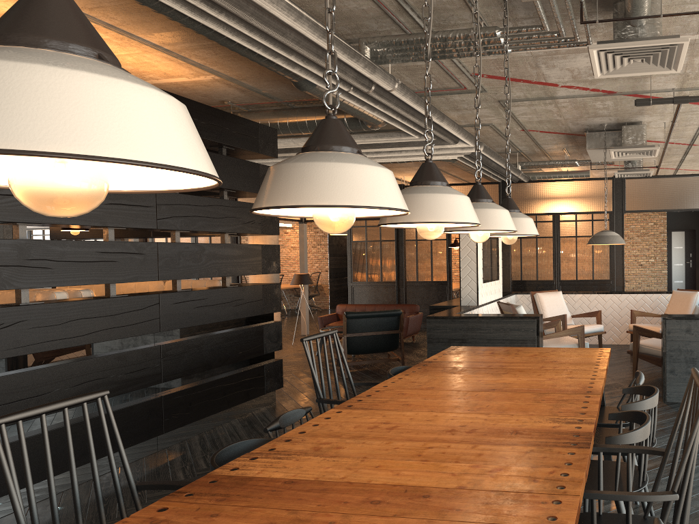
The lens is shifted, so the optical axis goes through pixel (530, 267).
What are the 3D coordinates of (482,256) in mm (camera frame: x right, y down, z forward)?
(-590, -137, 7177)

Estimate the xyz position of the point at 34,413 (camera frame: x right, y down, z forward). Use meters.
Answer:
(-1.42, 0.42, 1.63)

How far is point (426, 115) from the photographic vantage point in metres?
2.02

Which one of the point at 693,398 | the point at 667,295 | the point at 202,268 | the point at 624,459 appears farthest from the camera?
the point at 667,295

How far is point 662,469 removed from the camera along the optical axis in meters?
2.08

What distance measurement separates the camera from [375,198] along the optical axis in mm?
1255

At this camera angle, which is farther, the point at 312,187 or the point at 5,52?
the point at 312,187

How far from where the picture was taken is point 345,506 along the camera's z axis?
1.50 meters

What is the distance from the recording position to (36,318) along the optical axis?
3379 mm

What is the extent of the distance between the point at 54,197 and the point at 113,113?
0.15 meters

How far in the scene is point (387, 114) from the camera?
5.07 meters

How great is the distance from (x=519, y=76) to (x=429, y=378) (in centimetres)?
326

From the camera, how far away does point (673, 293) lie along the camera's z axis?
27.0 feet

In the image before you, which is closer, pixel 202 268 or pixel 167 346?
pixel 167 346

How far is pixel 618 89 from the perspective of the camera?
5728 mm

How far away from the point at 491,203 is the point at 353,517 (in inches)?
59.7

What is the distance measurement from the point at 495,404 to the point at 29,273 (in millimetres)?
2968

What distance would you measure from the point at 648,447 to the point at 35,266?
3674 millimetres

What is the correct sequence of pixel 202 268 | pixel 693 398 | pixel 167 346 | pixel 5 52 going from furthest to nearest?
pixel 202 268
pixel 167 346
pixel 693 398
pixel 5 52

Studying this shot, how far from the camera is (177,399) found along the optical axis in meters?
4.42

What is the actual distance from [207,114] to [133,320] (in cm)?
181

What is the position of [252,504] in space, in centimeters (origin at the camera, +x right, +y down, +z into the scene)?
(-74, 64, 153)

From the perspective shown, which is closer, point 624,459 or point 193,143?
point 193,143
